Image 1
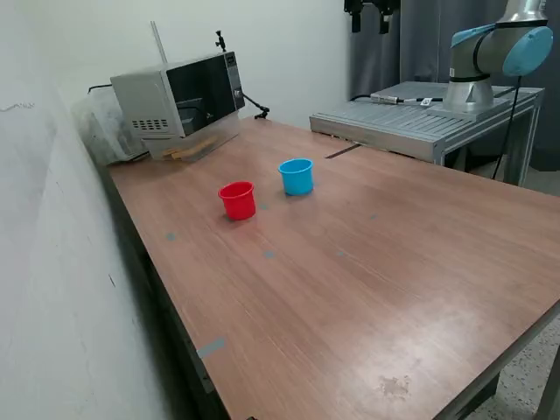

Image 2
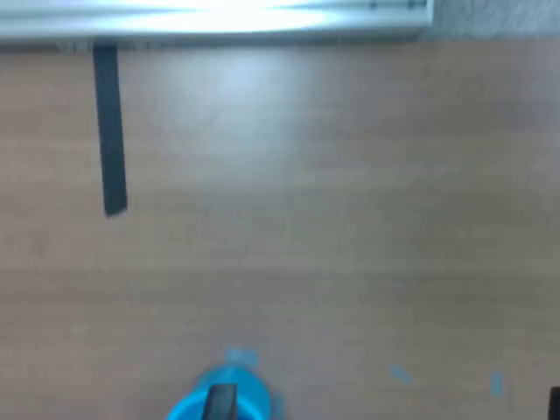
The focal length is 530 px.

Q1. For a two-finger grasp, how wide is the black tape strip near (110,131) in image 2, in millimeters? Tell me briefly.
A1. Somewhere near 24 mm.

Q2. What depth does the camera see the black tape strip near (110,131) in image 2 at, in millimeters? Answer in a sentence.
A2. The depth is 524 mm.

